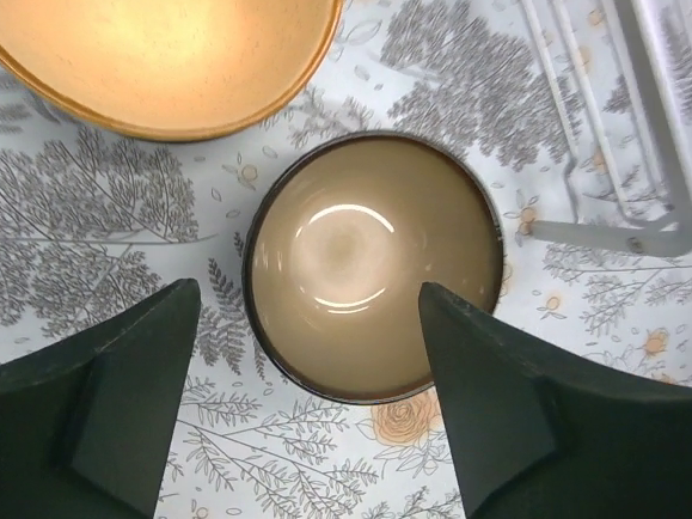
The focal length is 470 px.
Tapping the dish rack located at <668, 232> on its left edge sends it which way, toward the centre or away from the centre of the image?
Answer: away from the centre
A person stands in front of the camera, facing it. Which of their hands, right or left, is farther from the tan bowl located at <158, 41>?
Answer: left
